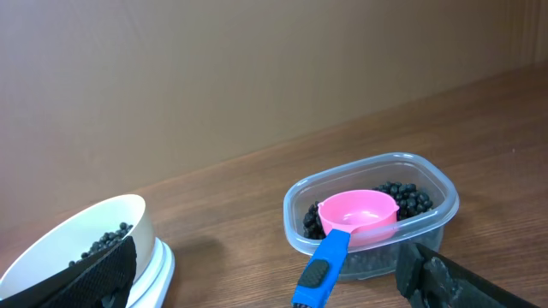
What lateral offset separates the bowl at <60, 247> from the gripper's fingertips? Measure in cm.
left: 29.1
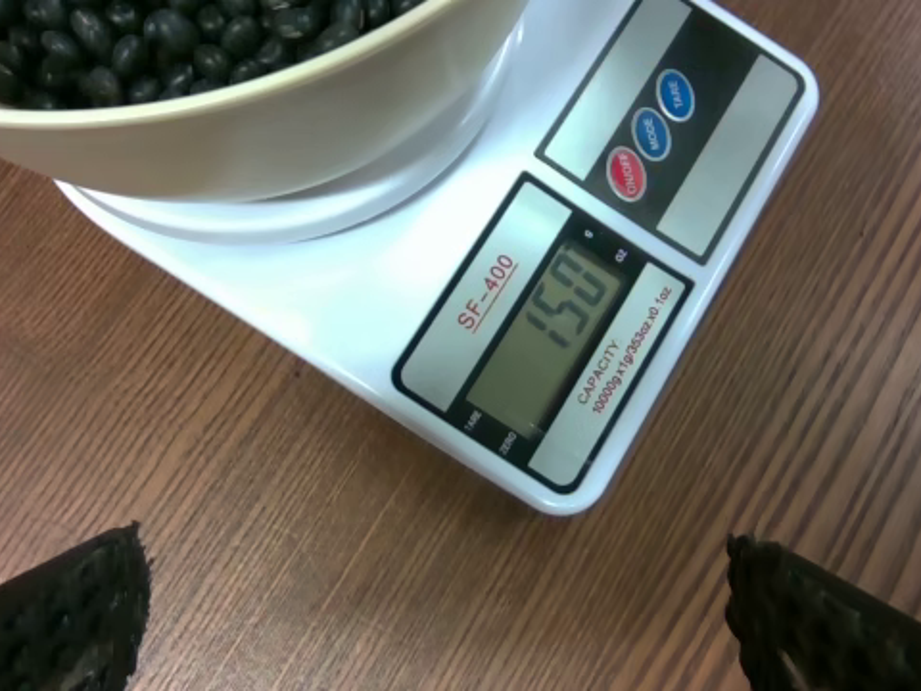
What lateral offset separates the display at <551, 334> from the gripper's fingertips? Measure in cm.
right: 2.6
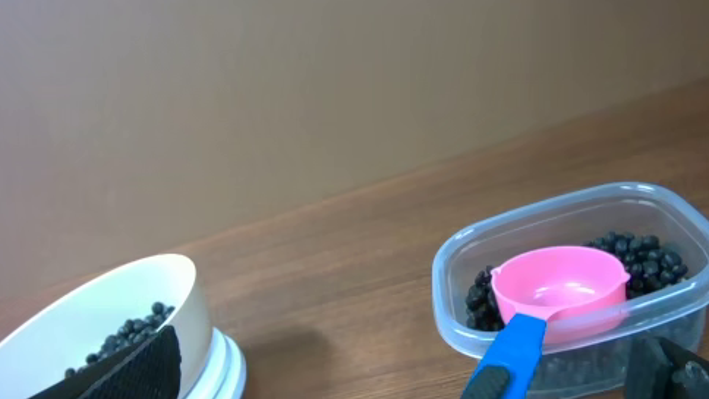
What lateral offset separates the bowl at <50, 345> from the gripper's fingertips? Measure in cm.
left: 29.0
